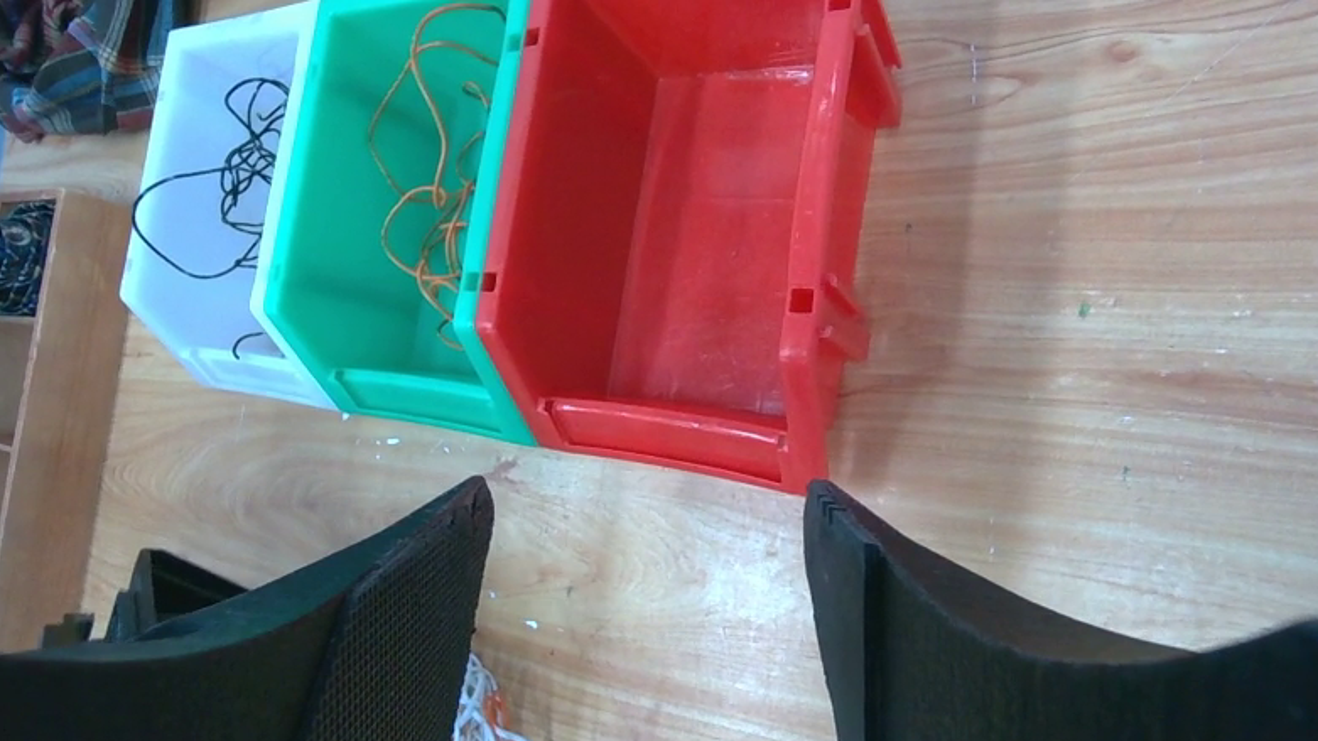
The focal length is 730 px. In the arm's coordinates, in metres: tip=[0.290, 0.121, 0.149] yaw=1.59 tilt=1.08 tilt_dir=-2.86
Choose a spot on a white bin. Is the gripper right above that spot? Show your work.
White bin: at (191, 311)
Going straight down, the gripper lands at: (829, 504)
Error right in the image ≈ -0.329 m
Error up in the image ≈ 0.103 m
Image right, in the arm's axes = (cos(yaw), sin(yaw)) = (cos(1.59), sin(1.59)) = (-0.019, 1.000)
Image up, in the arm's axes = (-sin(yaw), cos(yaw)) = (-1.000, -0.019)
Move = error right × image right + error up × image up = -0.329 × (-0.019, 1.000) + 0.103 × (-1.000, -0.019) = (-0.097, -0.331) m
Goal = tip + move = (0.290, 0.121) + (-0.097, -0.331) = (0.193, -0.210) m
Distance to move = √((-0.097)² + (-0.331)²) = 0.345 m
Lined up (within 0.02 m)? 0.345 ≥ 0.02, so no
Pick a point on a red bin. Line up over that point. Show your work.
Red bin: at (672, 328)
Going straight down, the gripper lands at: (829, 504)
Error right in the image ≈ -0.063 m
Error up in the image ≈ 0.074 m
Image right, in the arm's axes = (cos(yaw), sin(yaw)) = (cos(1.59), sin(1.59)) = (-0.019, 1.000)
Image up, in the arm's axes = (-sin(yaw), cos(yaw)) = (-1.000, -0.019)
Move = error right × image right + error up × image up = -0.063 × (-0.019, 1.000) + 0.074 × (-1.000, -0.019) = (-0.073, -0.064) m
Goal = tip + move = (0.290, 0.121) + (-0.073, -0.064) = (0.217, 0.057) m
Distance to move = √((-0.073)² + (-0.064)²) = 0.097 m
Lined up before moving (within 0.02 m)? 0.097 ≥ 0.02, so no
